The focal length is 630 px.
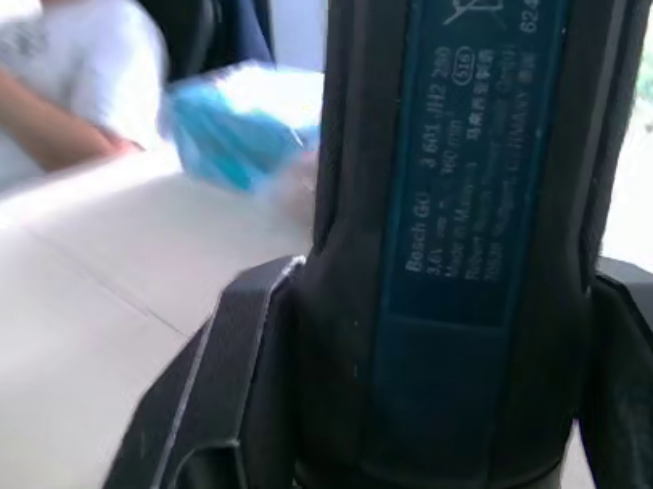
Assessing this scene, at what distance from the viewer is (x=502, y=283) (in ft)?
0.216

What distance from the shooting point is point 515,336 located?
0.068 metres

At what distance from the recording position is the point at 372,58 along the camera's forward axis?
0.207 feet

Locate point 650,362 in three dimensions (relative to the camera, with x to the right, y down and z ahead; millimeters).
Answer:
(33, 12, 62)

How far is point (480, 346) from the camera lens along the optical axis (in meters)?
0.068

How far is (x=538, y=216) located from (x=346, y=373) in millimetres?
28

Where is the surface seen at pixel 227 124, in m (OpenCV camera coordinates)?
(-0.107, -0.130, 0.690)

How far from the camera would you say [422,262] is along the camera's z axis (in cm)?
6.7

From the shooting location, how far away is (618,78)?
0.061 metres

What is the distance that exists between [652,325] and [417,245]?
2.7 centimetres

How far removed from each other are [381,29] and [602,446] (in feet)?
0.179

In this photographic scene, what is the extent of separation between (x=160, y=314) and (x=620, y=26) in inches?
19.37

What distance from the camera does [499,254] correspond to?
0.213ft

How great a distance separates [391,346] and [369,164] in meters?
0.020

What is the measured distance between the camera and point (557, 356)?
70mm

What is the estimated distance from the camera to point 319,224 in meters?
0.074

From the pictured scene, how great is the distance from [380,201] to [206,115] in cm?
66.9

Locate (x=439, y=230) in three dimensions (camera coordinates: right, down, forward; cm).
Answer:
(1.2, -0.1, 6.5)
